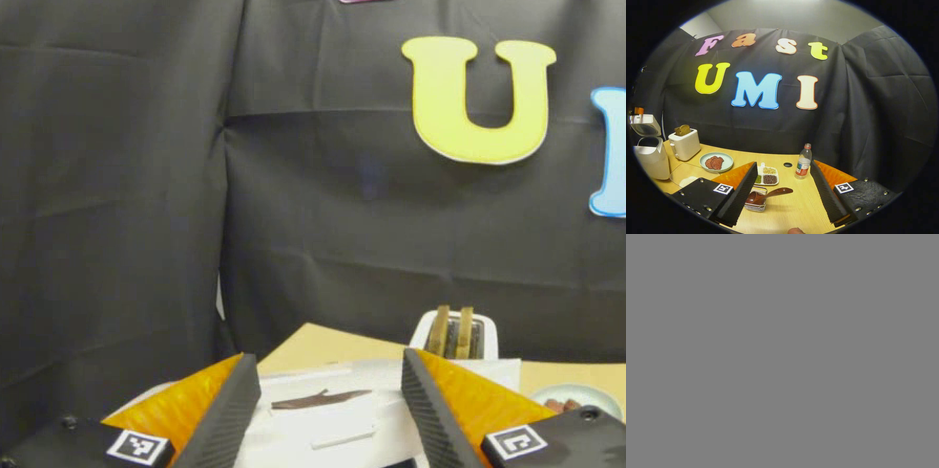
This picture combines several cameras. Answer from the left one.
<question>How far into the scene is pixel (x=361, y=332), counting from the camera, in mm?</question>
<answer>834 mm</answer>
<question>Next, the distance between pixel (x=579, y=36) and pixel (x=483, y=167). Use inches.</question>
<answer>18 in</answer>
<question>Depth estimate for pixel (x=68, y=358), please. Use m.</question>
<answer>0.62 m</answer>
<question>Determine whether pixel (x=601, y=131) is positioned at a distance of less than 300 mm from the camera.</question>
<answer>Nope</answer>
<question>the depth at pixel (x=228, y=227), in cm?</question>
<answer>99 cm</answer>
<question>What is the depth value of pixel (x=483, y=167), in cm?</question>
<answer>62 cm</answer>
